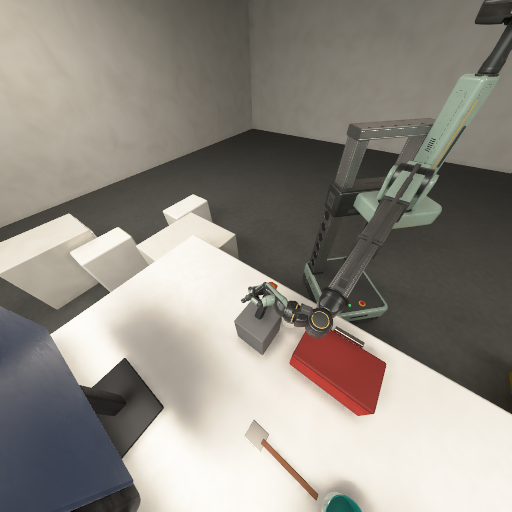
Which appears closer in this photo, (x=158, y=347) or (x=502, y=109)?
(x=158, y=347)

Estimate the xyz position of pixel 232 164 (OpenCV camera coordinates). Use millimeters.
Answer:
(-494, -1924, 3944)

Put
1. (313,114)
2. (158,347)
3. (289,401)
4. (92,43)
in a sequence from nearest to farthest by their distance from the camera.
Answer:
(289,401)
(158,347)
(92,43)
(313,114)

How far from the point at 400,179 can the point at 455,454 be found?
94.2cm

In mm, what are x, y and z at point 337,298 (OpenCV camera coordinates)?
(233, 122, 536)

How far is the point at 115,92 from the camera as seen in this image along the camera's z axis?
3005mm

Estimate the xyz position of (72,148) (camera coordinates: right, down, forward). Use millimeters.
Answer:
(-2823, -1654, 2885)

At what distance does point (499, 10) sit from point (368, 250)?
33.23 inches

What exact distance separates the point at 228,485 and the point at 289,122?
20.573 ft

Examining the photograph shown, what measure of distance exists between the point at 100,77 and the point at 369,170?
4.68 metres

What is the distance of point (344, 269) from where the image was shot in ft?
1.95

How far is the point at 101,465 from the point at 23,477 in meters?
0.15

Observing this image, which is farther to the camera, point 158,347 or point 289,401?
point 158,347

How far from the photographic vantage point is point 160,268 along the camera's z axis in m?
1.05

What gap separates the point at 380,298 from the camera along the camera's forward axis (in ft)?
4.78

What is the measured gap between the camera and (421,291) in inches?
70.17

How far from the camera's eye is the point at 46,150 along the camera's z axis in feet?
8.81

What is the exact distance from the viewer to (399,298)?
1.74 m

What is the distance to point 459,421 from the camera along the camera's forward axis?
23.39 inches

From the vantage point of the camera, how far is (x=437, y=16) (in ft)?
9.42

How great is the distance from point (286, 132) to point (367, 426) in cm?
615.8

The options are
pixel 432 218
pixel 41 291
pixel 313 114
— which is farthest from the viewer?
pixel 313 114

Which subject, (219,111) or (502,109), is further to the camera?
(219,111)
